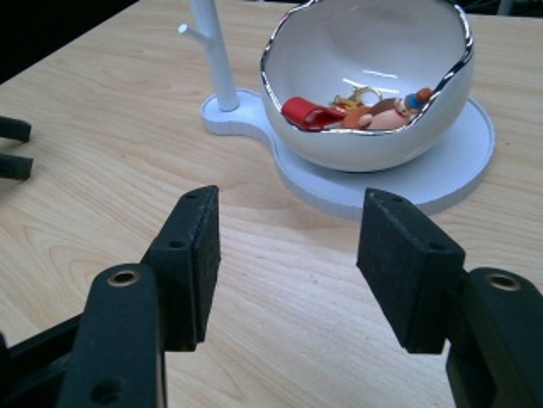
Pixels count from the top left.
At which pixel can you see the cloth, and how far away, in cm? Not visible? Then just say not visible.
not visible

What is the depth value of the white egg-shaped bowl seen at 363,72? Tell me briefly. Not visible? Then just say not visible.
It's roughly 30.4 cm from the lens.

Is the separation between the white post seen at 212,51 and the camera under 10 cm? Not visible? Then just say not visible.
No

